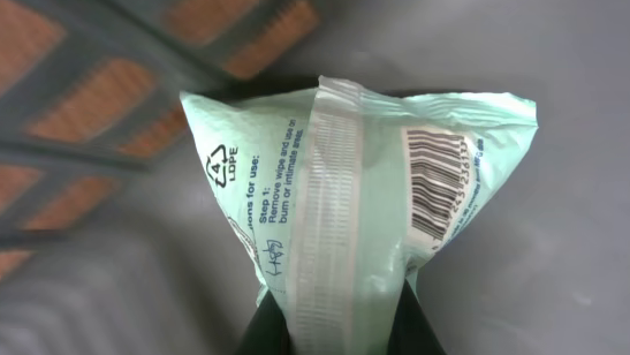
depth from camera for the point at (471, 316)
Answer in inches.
4.3 inches.
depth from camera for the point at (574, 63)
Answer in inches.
4.0 inches.
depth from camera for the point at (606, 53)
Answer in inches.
3.9 inches.
